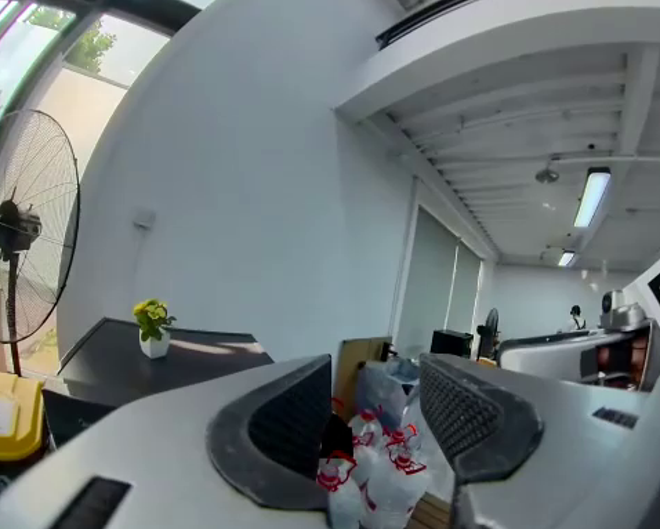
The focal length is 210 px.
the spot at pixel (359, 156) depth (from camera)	156 centimeters
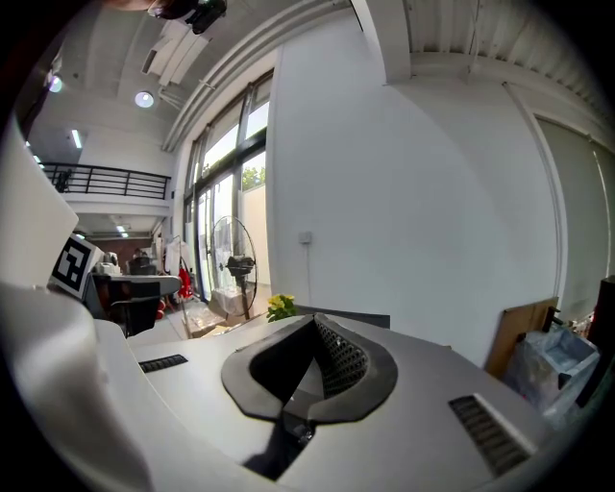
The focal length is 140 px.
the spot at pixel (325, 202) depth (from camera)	98 centimeters
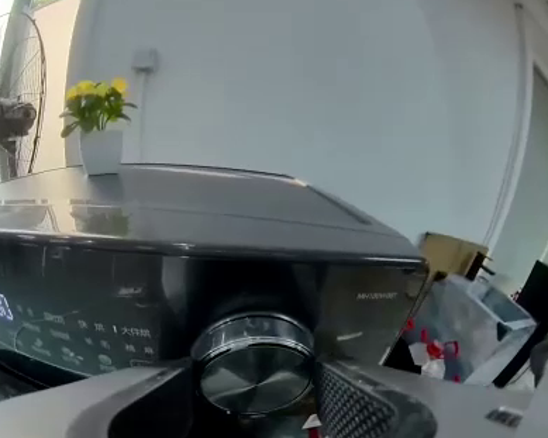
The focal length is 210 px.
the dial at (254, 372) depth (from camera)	9 centimeters
